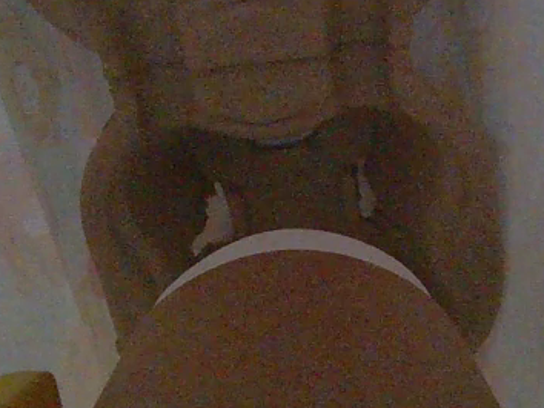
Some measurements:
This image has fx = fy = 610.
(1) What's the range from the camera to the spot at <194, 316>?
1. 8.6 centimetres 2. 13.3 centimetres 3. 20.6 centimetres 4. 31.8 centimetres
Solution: 1. 8.6 centimetres
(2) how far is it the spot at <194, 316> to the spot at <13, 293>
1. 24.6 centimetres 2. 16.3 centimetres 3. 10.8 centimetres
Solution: 2. 16.3 centimetres
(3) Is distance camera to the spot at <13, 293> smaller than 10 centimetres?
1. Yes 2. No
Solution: 2. No
